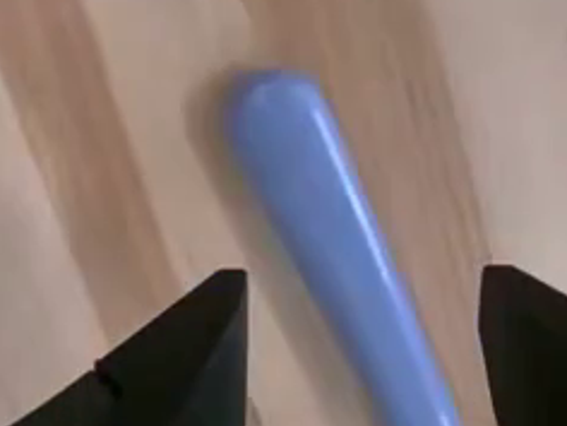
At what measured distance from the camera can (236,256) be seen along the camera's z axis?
0.513 feet

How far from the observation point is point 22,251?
0.150 metres

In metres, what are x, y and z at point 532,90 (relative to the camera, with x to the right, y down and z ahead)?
(0.050, -0.024, 0.153)

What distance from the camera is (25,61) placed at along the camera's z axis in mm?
139

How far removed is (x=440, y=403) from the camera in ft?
0.542

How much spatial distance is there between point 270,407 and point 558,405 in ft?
0.311

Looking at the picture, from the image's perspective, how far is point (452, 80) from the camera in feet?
0.495

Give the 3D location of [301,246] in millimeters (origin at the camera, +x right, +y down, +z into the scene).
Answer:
(4, 6, 152)

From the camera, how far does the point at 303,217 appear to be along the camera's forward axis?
0.149 meters

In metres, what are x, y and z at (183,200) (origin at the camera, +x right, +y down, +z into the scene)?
(-0.019, -0.002, 0.151)

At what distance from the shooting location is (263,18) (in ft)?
0.467

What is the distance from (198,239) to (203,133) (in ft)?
0.069

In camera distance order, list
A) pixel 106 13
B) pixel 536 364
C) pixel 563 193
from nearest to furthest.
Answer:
pixel 536 364 < pixel 106 13 < pixel 563 193

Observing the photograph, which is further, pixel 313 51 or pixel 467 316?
pixel 467 316

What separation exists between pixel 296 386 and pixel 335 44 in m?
0.072

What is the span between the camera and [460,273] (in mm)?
164

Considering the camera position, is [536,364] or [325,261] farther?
[325,261]

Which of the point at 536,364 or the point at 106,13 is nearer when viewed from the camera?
the point at 536,364

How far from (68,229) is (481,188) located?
3.24 inches

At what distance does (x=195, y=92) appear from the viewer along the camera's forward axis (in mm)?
145

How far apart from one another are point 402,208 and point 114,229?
2.25 inches

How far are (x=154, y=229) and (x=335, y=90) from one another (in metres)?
0.044

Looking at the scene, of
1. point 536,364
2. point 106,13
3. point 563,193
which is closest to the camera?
point 536,364
